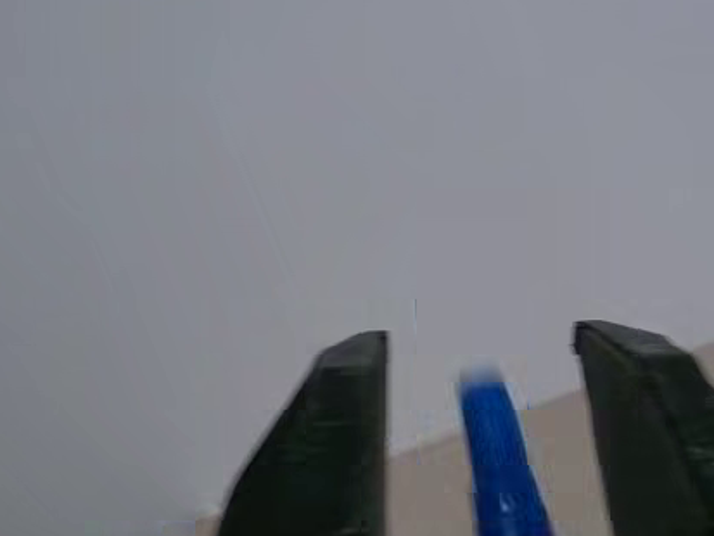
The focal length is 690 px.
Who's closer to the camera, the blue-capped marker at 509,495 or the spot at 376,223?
the blue-capped marker at 509,495
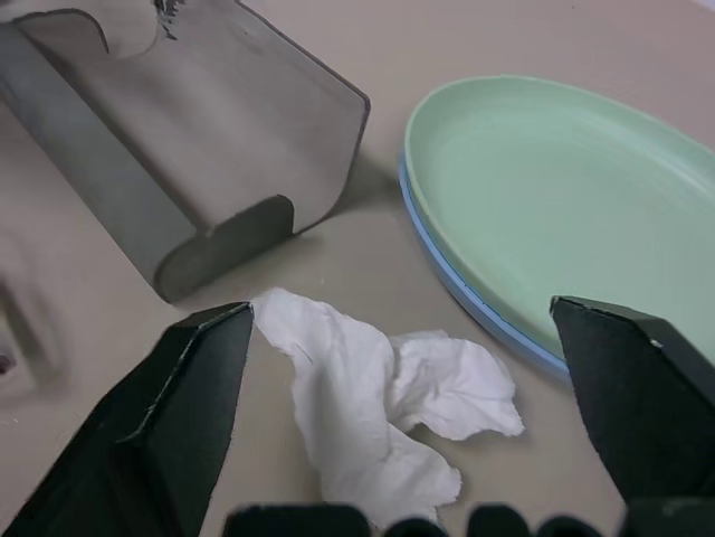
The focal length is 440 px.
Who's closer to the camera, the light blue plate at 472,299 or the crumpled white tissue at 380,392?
the crumpled white tissue
